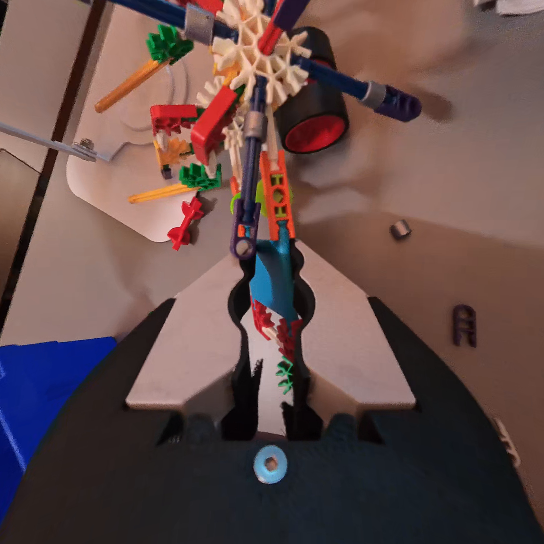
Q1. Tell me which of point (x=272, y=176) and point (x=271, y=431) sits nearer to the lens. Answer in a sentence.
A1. It looks like point (x=272, y=176) is nearer.

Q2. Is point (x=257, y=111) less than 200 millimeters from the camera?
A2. yes

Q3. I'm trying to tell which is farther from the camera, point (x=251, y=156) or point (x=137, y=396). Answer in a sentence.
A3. The farther one is point (x=251, y=156).

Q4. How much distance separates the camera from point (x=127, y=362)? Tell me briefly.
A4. Depth: 72 millimeters.

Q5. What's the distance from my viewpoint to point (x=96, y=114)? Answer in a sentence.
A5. The camera is 275 millimeters from point (x=96, y=114).

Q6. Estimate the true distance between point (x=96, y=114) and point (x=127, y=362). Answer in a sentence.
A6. My estimate is 302 millimeters.

